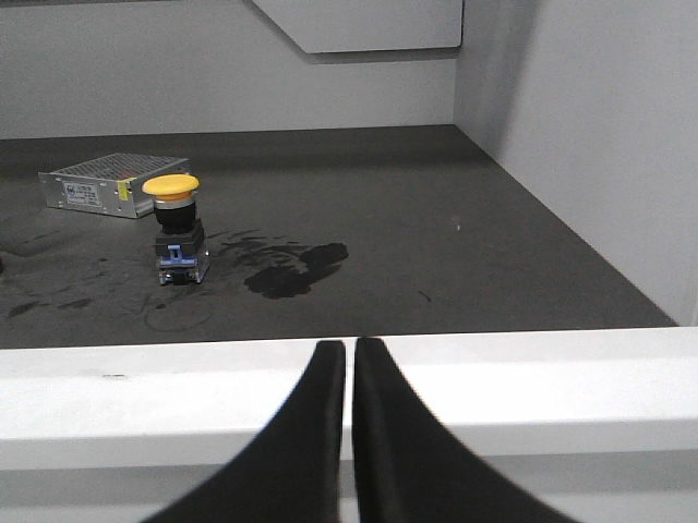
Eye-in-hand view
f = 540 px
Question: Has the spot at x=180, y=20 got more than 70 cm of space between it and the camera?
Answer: yes

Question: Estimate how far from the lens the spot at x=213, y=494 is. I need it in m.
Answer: 0.064

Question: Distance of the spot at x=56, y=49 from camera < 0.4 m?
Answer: no

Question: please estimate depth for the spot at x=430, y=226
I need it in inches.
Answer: 19.6

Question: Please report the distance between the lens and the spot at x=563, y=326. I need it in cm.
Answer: 33.0

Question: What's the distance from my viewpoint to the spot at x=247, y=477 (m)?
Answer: 0.068

